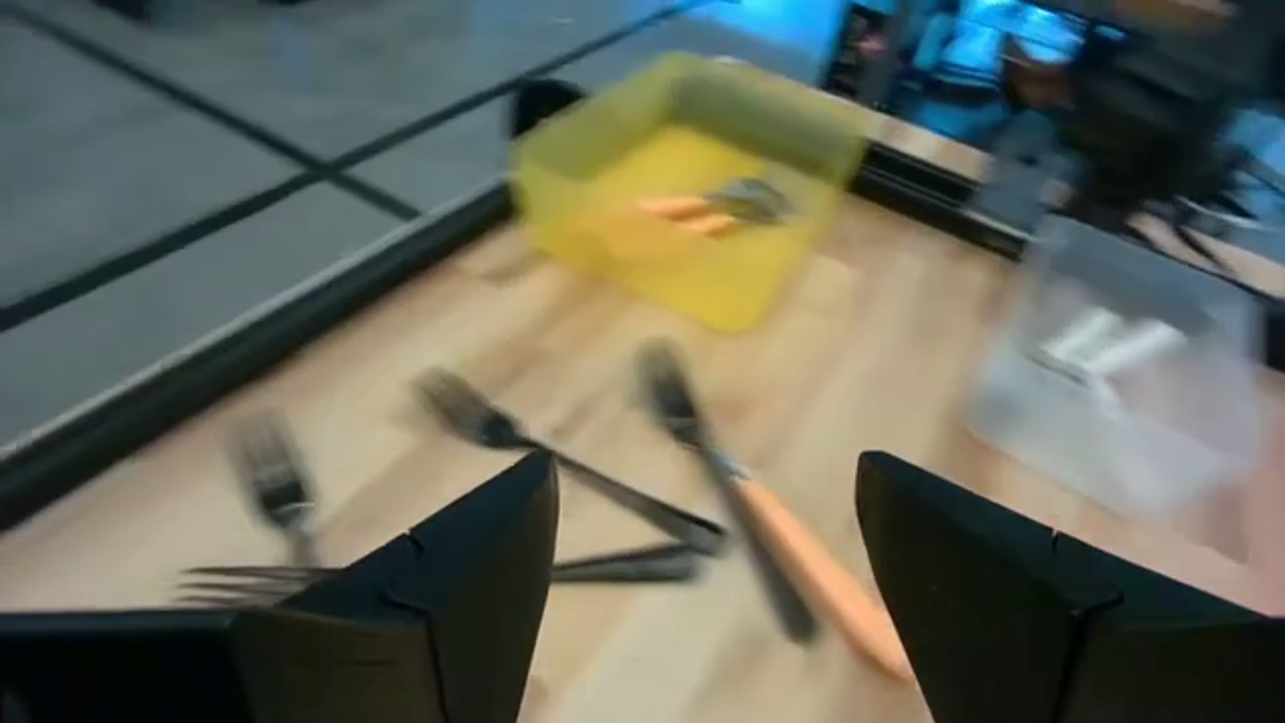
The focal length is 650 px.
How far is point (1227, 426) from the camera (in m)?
0.33
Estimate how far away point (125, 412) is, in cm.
29.7
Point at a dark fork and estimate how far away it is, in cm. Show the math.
Pixel: (456, 402)
Opposite edges: (420, 384), (715, 552)
Apparent size = √((715 - 420)² + (552 - 384)²) = 339 px
Real size ≈ 17.8 cm
Depth = focal length × real size / apparent size = 650 × 17.8 / 339 = 34.1 cm
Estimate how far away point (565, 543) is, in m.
0.30
